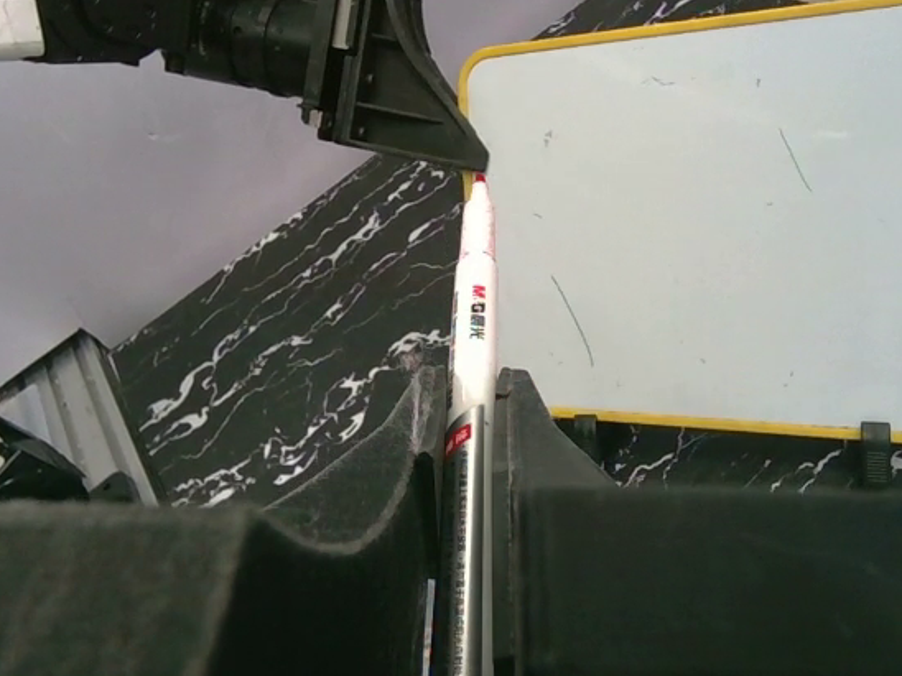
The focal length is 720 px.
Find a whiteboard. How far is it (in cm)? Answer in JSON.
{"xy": [790, 178], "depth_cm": 34.3}
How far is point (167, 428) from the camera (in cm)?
57.3
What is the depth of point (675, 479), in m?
0.407
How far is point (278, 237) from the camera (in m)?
0.697
